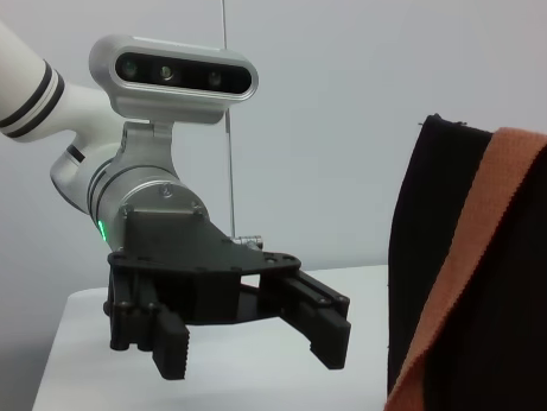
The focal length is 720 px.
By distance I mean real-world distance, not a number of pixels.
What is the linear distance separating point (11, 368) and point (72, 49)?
37.5cm

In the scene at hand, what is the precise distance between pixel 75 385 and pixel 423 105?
0.54 meters

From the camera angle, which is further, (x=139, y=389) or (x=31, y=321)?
(x=31, y=321)

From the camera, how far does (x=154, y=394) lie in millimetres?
519

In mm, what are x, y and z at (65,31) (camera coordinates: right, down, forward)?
(-228, -191, 786)

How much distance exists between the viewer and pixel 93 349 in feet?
2.01

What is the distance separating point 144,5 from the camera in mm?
798

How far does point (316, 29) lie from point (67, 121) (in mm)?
398

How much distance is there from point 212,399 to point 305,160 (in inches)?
16.08

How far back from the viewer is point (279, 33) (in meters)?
0.83

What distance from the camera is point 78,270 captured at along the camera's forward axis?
83.0cm

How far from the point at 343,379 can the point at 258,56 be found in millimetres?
424

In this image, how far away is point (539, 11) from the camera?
2.891ft

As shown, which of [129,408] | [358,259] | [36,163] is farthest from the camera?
[358,259]

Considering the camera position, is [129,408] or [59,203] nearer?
[129,408]

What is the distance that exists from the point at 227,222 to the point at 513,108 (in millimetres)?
378

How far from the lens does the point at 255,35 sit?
82.6 centimetres

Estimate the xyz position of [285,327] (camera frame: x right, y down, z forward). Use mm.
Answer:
(11, 113, 664)

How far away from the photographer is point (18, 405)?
0.84 m

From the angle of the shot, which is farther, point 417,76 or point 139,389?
point 417,76

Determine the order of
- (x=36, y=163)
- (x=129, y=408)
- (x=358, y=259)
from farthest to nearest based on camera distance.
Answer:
(x=358, y=259) > (x=36, y=163) > (x=129, y=408)

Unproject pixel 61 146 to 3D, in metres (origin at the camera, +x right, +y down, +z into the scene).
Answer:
(-0.238, -0.066, 0.801)

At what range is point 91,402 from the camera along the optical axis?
50.8cm
